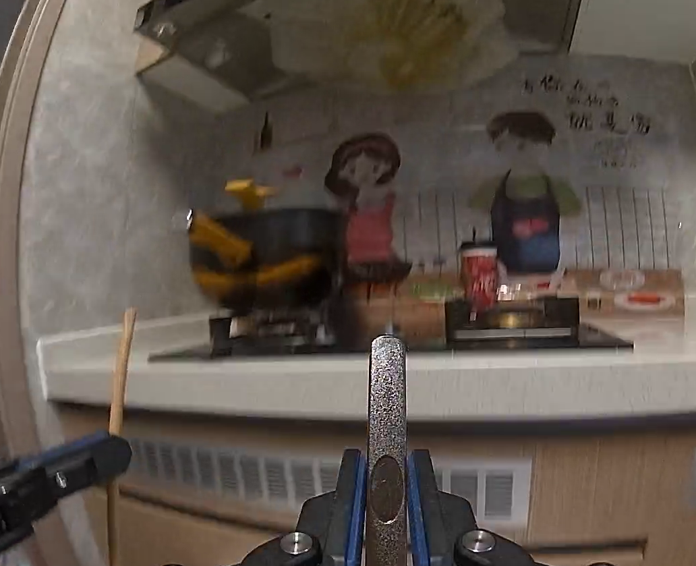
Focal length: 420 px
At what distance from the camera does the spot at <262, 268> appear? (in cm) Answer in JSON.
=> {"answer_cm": 66.0}
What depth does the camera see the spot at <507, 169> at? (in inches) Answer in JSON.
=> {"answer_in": 35.5}
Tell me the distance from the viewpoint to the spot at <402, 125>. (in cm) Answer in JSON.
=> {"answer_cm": 99.0}
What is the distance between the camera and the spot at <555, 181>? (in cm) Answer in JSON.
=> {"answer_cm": 86.2}
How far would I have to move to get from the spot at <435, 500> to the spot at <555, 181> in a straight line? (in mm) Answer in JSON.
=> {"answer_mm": 939}
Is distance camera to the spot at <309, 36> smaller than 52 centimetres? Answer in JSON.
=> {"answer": false}
